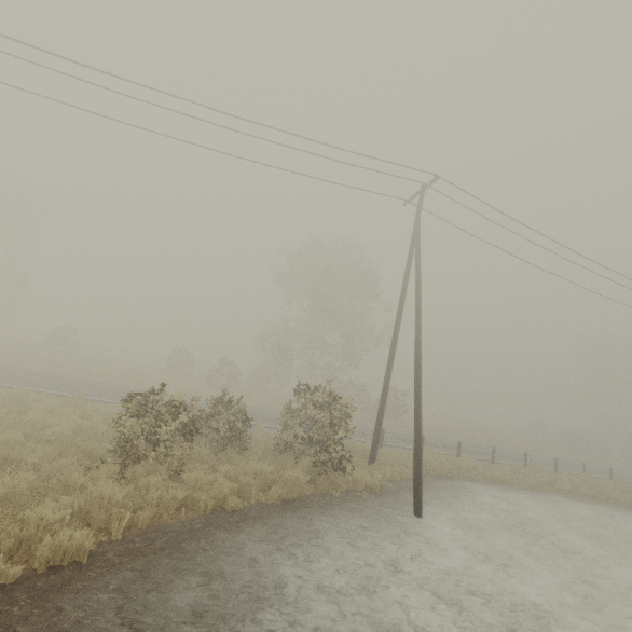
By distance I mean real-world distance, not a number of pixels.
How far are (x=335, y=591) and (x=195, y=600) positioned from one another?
2.34 metres

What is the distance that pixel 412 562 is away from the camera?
752 centimetres

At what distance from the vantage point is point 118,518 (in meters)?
6.41

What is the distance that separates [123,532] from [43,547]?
142 cm

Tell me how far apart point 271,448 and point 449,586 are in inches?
254

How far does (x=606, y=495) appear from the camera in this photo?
18239mm

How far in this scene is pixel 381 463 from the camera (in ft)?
48.3

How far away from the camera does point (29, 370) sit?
19368 mm

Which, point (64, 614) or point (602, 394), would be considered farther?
point (602, 394)

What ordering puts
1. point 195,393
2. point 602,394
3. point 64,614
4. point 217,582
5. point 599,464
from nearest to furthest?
point 64,614, point 217,582, point 195,393, point 599,464, point 602,394

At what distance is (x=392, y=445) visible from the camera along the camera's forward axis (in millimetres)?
19813

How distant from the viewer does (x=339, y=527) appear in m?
8.38

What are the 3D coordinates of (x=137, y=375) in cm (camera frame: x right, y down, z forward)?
(-1390, 472, 2718)

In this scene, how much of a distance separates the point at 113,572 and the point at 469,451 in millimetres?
23068

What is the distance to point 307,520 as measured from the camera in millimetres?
8416

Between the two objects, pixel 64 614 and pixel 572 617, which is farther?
pixel 572 617

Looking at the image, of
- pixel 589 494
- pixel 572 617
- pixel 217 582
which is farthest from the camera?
pixel 589 494
